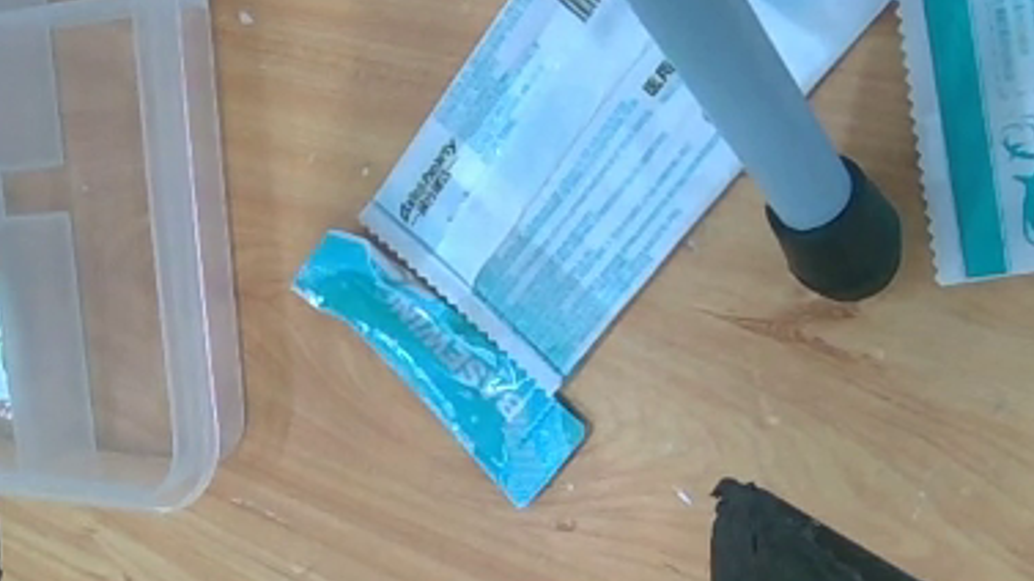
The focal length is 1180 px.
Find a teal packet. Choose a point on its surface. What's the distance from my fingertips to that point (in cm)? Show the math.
Where the fingertips would meet: pixel (338, 511), depth ≈ 14.9 cm
Teal packet: pixel (506, 417), depth ≈ 25.8 cm
Forward = object depth - fingertip depth = 25.8 - 14.9 = 10.9 cm
Right of the fingertips ≈ 3.2 cm
Down from the fingertips ≈ -0.7 cm
Straight-line distance = √(forward² + right² + down²) = √(10.9² + 3.2² + (-0.7)²) = 11.4 cm
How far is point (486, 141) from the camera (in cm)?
24.8
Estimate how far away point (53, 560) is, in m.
0.342
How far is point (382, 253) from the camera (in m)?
0.267
